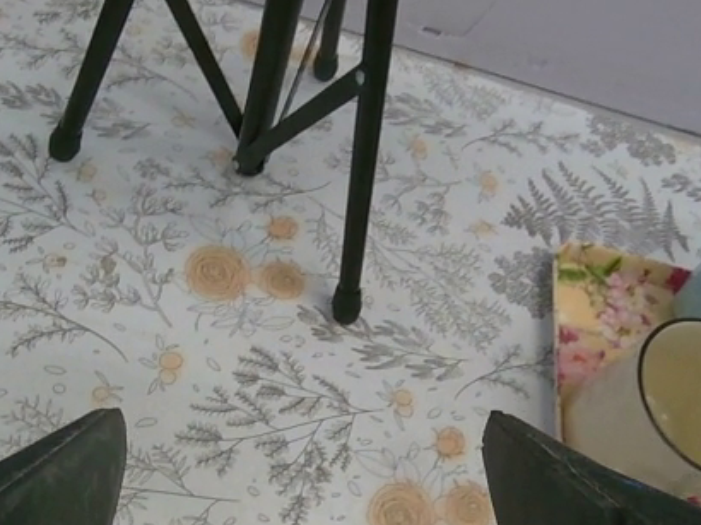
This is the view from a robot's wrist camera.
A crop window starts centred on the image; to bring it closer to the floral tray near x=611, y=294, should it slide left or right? Right.
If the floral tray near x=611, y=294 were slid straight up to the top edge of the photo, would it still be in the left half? No.
